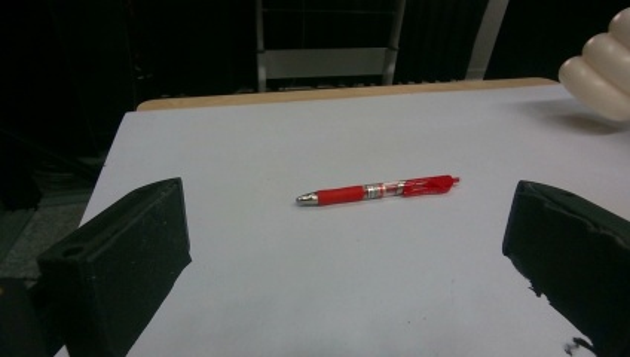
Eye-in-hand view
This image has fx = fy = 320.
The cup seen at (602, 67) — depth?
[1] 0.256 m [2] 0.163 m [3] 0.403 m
[3]
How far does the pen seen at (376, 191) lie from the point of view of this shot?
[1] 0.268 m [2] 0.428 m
[1]
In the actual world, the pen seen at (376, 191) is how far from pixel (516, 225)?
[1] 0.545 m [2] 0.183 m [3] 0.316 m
[2]
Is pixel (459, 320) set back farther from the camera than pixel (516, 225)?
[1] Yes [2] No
[1]
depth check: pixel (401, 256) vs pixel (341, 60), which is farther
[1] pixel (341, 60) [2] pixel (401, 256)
[1]
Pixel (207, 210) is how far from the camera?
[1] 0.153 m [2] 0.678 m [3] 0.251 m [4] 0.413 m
[3]
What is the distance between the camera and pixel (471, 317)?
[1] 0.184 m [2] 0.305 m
[1]
